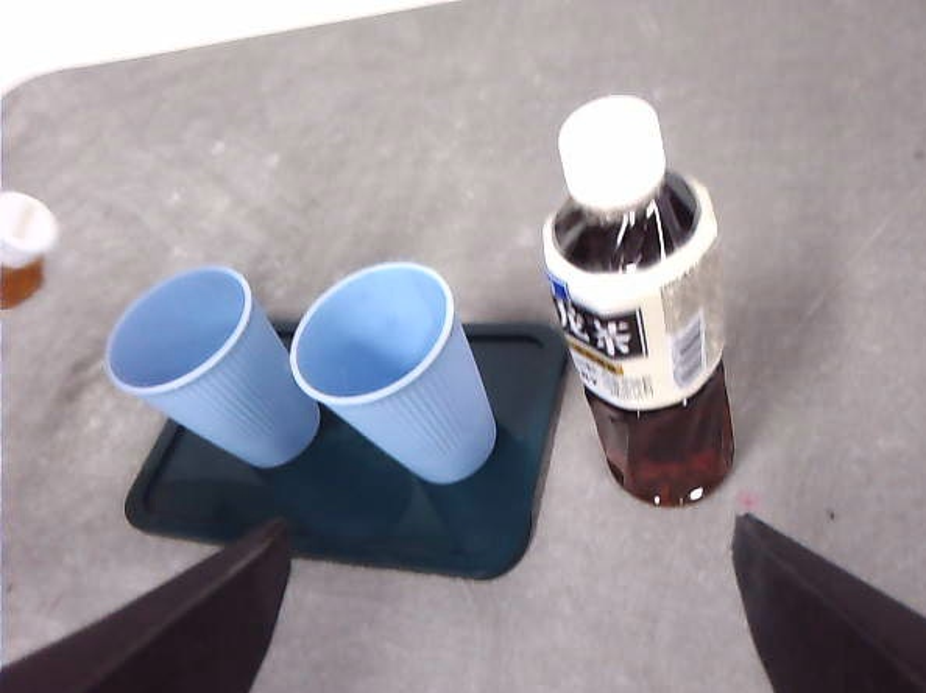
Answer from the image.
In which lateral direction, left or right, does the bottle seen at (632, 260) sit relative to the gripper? Right.
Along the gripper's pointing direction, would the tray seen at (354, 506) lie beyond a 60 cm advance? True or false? False
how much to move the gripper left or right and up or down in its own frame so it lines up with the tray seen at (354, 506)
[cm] To line the gripper up with the tray seen at (354, 506) in its own frame, it should move 9.0 cm left and 14.6 cm down.
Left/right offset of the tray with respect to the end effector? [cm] Around 9.0 cm left.
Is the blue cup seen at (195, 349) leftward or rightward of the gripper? Should be left.
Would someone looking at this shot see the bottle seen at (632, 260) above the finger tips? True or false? True.
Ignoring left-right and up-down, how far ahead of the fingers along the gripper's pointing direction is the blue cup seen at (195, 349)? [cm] Around 27.6 cm forward.
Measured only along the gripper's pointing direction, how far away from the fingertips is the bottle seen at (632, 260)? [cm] Approx. 11.8 cm.
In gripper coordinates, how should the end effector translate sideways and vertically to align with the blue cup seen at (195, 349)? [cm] Move the gripper 18.0 cm left and 6.2 cm down.
